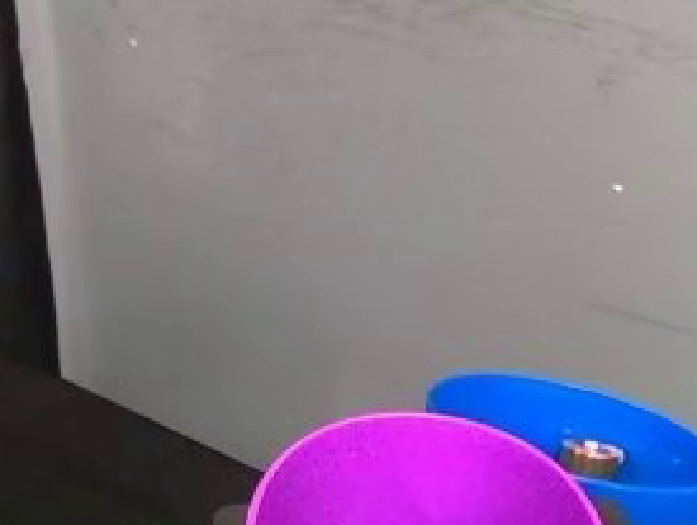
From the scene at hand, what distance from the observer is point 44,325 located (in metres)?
0.945

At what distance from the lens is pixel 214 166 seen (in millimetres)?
807

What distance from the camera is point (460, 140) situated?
673 mm

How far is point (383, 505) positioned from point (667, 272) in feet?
1.650

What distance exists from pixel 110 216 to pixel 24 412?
0.418 metres

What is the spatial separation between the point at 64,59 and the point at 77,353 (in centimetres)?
32.5

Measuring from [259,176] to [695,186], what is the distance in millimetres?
337

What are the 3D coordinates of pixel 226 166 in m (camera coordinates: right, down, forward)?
(-0.098, -0.078, 0.800)

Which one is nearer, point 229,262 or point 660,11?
point 660,11

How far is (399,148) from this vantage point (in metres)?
0.702

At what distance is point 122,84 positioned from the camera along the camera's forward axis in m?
0.820

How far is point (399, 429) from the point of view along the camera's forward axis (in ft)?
0.551

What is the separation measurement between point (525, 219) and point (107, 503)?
1.132 feet

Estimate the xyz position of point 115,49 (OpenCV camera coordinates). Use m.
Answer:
(-0.191, -0.175, 0.808)

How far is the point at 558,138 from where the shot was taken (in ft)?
2.076

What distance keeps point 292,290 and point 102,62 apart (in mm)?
247

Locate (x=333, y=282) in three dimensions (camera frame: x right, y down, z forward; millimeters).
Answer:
(-12, 15, 795)

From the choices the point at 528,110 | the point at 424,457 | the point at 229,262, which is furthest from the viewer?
the point at 229,262

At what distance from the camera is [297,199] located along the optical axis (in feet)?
2.542

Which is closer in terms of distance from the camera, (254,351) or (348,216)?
(348,216)

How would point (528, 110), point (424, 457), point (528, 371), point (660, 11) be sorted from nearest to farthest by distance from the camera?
point (424, 457), point (660, 11), point (528, 110), point (528, 371)

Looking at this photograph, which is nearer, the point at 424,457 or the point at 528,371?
the point at 424,457

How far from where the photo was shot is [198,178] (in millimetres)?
822
